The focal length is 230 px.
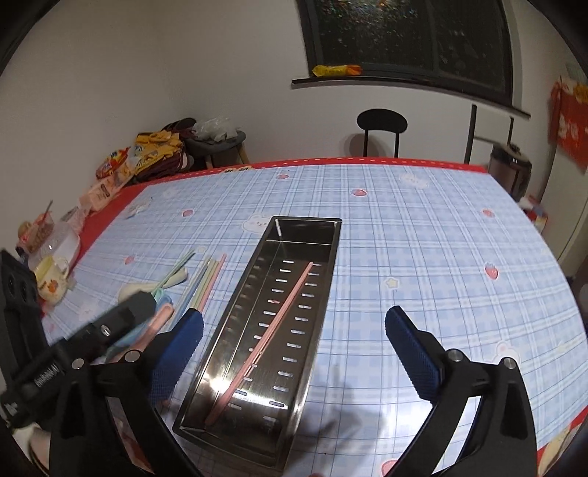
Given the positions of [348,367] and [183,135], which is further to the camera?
[183,135]

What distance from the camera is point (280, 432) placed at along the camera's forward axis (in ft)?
0.49

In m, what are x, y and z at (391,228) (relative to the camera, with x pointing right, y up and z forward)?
(0.151, 0.024, 0.322)

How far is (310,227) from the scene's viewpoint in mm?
305

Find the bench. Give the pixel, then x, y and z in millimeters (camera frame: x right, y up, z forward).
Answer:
(422, 257), at (177, -17, 270)

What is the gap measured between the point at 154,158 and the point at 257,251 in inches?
32.84

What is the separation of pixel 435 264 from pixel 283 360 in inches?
8.81

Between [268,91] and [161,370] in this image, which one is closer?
[161,370]

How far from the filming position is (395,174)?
444mm

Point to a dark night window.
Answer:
[408,36]

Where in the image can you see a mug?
[51,279]

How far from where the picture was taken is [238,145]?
3.838 ft

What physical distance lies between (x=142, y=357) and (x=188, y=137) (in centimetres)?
116.7

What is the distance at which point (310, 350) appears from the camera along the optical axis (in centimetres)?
17.1

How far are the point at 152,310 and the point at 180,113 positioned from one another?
1.48 metres

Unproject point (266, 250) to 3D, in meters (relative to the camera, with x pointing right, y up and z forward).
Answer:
(-0.032, -0.008, 0.287)

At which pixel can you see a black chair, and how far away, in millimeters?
(382, 124), 898 millimeters

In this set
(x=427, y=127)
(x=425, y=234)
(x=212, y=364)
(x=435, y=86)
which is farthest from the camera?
(x=427, y=127)

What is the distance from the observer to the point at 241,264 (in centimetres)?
31.4

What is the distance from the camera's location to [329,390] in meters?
0.17

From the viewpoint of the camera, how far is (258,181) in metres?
0.50
